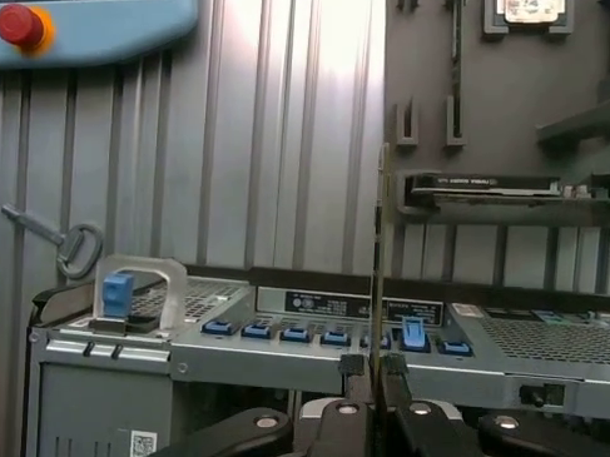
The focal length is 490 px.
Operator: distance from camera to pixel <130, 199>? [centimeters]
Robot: 41cm
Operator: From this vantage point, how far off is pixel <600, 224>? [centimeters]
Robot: 36cm
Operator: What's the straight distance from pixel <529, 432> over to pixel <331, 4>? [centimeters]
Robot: 36cm
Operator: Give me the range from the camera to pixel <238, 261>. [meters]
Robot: 0.40m
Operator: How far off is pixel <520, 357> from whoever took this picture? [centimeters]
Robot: 24cm
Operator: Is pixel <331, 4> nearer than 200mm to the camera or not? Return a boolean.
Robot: false
